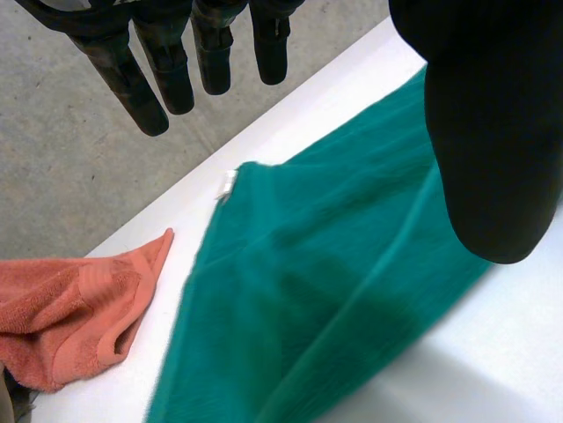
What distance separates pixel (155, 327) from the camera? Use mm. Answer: About 307 mm.
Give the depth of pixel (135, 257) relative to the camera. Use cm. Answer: I'd estimate 41.4 cm.
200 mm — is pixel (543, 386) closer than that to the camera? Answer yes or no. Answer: yes
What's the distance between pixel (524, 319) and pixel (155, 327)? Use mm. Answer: ~276 mm
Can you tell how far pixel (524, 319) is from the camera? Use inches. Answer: Somewhere near 5.8 in.
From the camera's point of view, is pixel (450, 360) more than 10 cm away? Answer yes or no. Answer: yes
